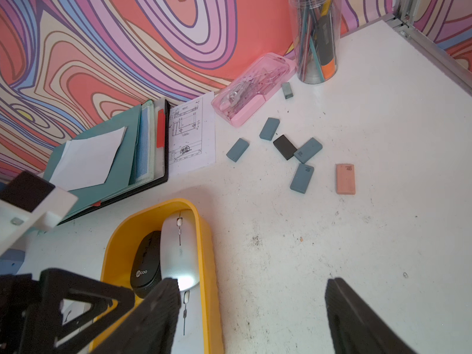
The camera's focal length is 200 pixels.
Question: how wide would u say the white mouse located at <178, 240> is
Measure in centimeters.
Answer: about 5.6 centimeters

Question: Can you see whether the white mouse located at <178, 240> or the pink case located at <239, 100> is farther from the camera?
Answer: the pink case

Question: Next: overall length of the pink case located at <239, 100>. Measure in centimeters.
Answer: about 20.3 centimeters

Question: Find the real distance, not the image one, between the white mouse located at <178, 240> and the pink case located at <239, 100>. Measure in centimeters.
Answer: about 31.1 centimeters

